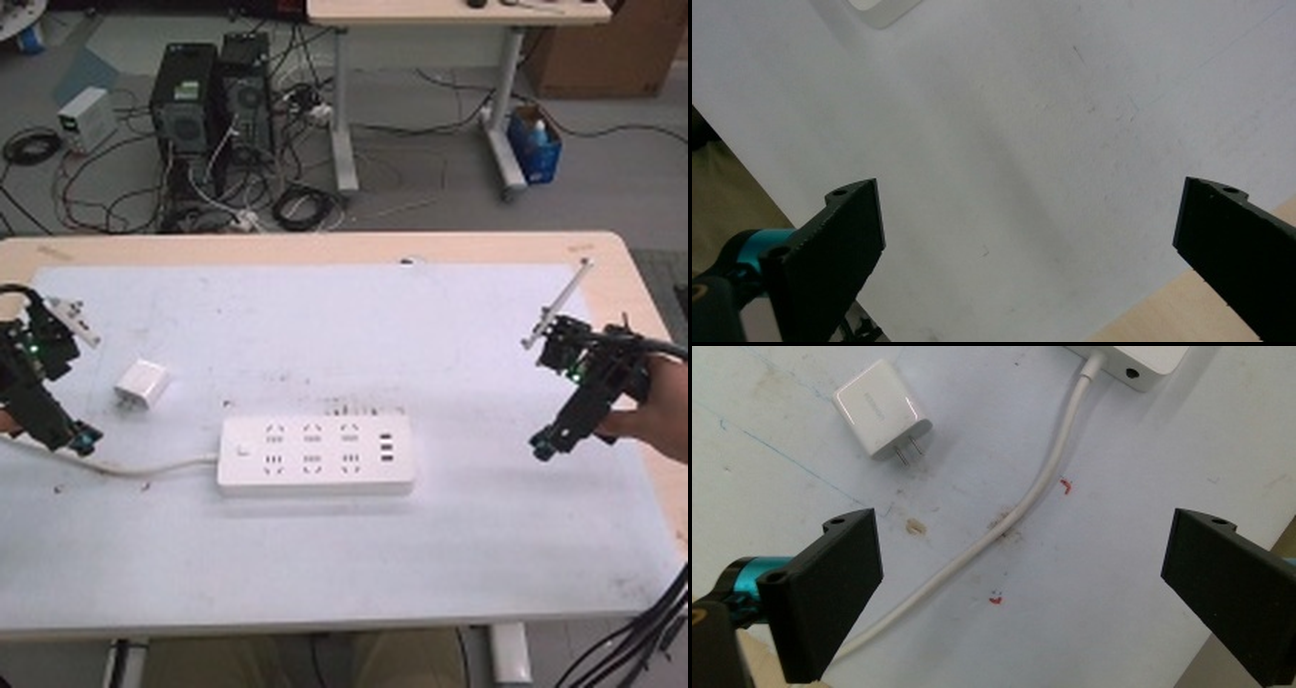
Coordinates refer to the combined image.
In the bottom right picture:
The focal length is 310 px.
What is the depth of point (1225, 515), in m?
0.216
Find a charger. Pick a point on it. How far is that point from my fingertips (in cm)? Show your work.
Where the fingertips would meet: at (1020, 537), depth ≈ 11.4 cm
Charger: at (882, 417), depth ≈ 19.7 cm
Forward = object depth - fingertip depth = 19.7 - 11.4 = 8.3 cm
Right of the fingertips ≈ -8.1 cm
Down from the fingertips ≈ -7.1 cm
Straight-line distance = √(forward² + right² + down²) = √(8.3² + (-8.1)² + (-7.1)²) = 13.6 cm
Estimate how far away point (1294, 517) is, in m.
0.215
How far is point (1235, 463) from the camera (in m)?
0.214
